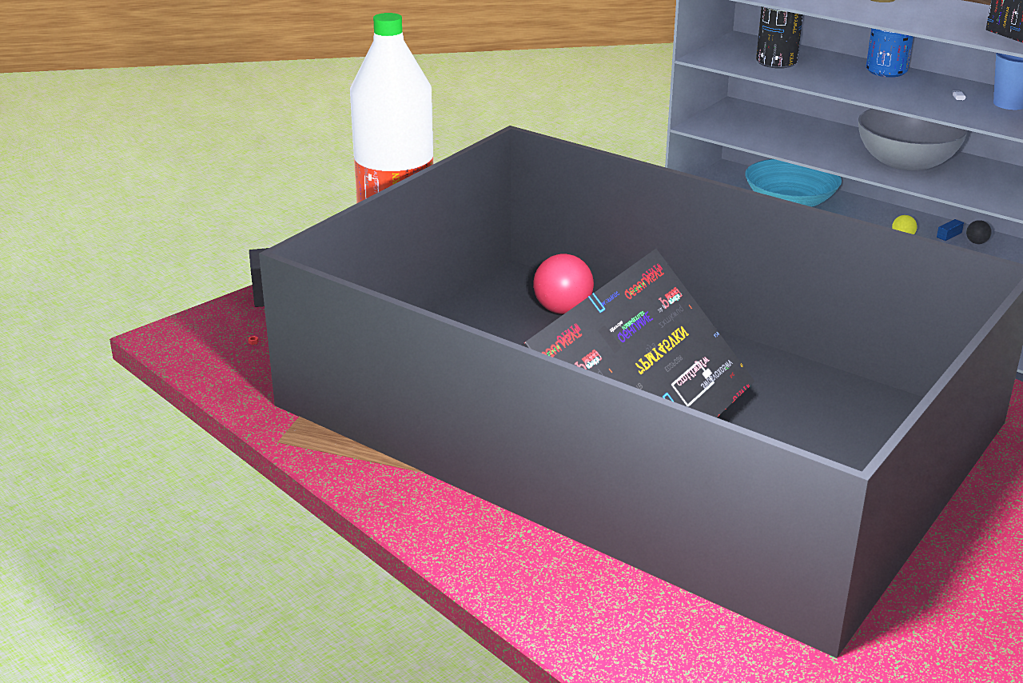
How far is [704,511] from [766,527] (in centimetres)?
5.3

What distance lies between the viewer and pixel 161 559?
2.048 meters

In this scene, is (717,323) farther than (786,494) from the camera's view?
Yes

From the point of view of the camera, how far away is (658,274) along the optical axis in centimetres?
126.6

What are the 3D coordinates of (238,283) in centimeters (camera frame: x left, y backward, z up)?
(58.0, -282.2, 12.3)

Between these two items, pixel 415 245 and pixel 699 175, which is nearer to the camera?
pixel 415 245

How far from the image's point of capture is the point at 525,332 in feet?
4.745

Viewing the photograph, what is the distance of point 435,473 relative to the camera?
1.220 meters

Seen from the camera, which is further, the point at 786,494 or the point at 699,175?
the point at 699,175

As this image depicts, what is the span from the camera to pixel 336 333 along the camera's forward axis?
48.01 inches

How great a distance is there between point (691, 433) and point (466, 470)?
25.4cm

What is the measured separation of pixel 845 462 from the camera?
4.071 ft

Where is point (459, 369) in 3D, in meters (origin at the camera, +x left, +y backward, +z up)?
(0.044, -1.142, -0.024)

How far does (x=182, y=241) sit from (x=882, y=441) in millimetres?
2068

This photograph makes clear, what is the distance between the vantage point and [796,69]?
2390mm

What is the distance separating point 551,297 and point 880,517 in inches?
21.02

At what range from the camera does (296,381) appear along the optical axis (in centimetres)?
128.7
